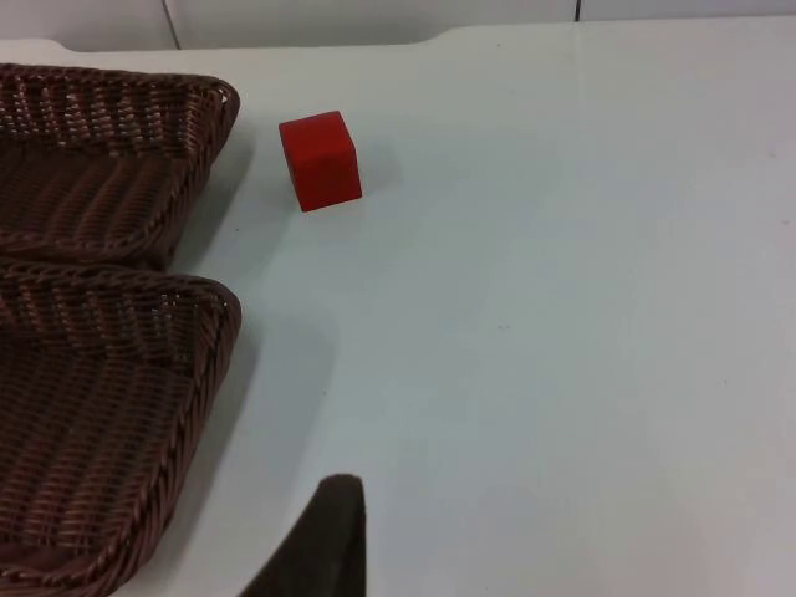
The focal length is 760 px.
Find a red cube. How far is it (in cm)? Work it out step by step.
Location: (320, 161)
Edges: (311, 116), (333, 204)
Span in the image = sqrt((333 - 311)^2 + (204 - 116)^2) = 91 px
True span ≈ 6.8 cm
Depth = focal length * true span / span in the image = 760 * 6.8 / 91 = 56.8 cm
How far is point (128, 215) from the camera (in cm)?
57.1
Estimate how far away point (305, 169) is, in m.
0.555
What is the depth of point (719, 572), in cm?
38.2
